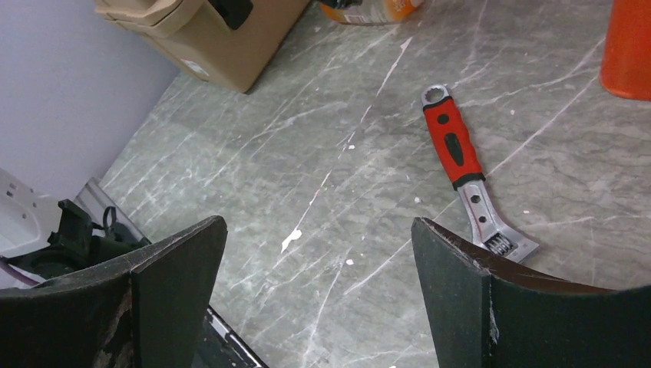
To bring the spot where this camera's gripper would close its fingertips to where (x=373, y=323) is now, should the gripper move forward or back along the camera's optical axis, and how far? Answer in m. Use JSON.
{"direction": "forward", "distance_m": 0.161}

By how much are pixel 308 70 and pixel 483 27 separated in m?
0.250

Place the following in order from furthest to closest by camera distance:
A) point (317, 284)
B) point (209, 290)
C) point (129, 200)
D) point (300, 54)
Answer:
point (129, 200) → point (300, 54) → point (317, 284) → point (209, 290)

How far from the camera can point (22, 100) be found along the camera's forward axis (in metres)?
0.569

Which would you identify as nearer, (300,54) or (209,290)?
(209,290)

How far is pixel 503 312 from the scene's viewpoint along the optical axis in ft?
0.234

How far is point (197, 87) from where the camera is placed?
2.158ft

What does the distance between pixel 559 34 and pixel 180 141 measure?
1.897ft

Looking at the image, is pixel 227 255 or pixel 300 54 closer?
pixel 227 255

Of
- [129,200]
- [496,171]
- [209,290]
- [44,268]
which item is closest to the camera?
[209,290]

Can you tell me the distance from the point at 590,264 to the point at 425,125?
0.200 metres

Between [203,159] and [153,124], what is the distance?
0.721 ft

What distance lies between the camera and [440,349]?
0.113 meters

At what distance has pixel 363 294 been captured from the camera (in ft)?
1.071

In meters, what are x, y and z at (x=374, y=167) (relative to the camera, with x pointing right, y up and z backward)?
(0.049, 0.017, -0.385)

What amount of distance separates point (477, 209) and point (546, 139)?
0.313 feet

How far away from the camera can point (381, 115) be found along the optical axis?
41.3 cm

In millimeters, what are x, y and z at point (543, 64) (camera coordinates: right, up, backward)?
(221, 123, -343)

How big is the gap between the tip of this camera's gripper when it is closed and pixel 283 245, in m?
0.259

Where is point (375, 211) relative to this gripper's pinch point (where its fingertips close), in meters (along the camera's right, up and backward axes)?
(0.053, -0.013, -0.210)

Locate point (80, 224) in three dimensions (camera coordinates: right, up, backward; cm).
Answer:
(-32.6, -5.4, -42.8)

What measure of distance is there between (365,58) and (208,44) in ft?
0.732

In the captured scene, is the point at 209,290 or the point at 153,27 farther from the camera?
the point at 153,27

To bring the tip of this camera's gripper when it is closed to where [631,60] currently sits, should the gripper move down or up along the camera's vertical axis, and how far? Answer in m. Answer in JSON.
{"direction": "up", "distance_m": 0.114}

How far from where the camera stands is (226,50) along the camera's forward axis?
1.622 ft

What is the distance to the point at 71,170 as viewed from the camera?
65.8 centimetres

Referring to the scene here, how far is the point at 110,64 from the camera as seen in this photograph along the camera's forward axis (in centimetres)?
64.4
